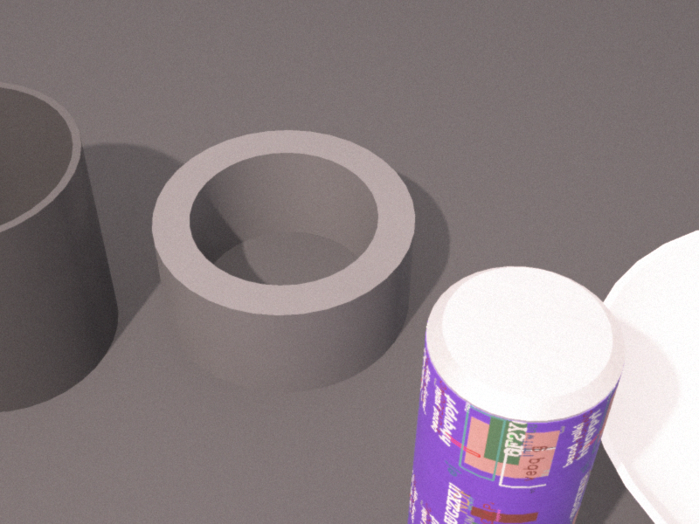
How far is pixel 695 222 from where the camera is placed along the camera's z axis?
1.675 ft

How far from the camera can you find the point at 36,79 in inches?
22.76

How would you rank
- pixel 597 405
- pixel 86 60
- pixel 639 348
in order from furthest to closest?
pixel 86 60 > pixel 639 348 > pixel 597 405

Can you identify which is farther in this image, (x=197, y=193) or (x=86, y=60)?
(x=86, y=60)

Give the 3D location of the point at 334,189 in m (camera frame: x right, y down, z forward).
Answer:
(-0.007, -0.031, 0.477)

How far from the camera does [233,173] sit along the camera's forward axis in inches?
18.37

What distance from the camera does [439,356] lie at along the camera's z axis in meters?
0.288

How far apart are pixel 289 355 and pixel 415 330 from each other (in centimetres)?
6.5

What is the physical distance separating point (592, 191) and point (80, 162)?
0.814 feet

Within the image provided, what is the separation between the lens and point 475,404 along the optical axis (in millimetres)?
280

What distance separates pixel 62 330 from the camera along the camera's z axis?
0.419 m

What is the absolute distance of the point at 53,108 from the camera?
41.5cm

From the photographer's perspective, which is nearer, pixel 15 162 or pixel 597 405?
pixel 597 405

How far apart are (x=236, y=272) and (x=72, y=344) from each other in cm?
8.7

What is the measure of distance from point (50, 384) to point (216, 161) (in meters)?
0.114

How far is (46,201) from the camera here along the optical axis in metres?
0.380

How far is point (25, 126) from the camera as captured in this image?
0.435 m

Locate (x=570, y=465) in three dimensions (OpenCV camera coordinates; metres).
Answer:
(0.060, 0.055, 0.298)

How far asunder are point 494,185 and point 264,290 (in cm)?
15.8

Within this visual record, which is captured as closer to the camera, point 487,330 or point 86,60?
point 487,330

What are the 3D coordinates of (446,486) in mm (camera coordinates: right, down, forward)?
(28, 64, 314)

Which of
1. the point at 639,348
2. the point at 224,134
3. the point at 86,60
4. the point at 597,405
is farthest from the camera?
the point at 86,60

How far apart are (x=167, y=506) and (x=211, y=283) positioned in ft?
0.277
